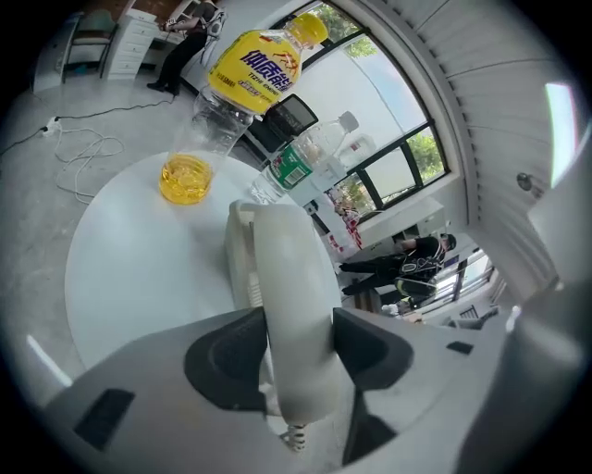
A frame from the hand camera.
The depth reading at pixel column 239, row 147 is 1.55 metres.
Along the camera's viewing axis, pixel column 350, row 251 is 2.02 metres out.
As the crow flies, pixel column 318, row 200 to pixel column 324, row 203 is 0.10 metres.
